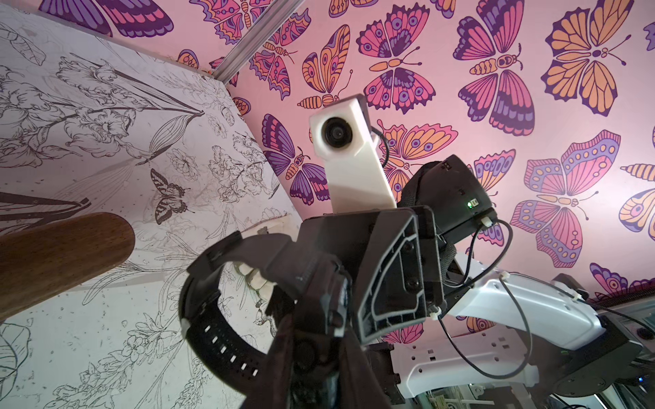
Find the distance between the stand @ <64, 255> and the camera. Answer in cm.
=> 17.6 centimetres
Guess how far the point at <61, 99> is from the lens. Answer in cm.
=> 30.5 centimetres
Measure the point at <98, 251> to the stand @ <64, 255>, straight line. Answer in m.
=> 0.021 metres
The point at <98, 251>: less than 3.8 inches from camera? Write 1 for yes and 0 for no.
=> 0
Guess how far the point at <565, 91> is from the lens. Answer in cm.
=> 47.8 centimetres
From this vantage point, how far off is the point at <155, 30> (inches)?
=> 19.1 inches
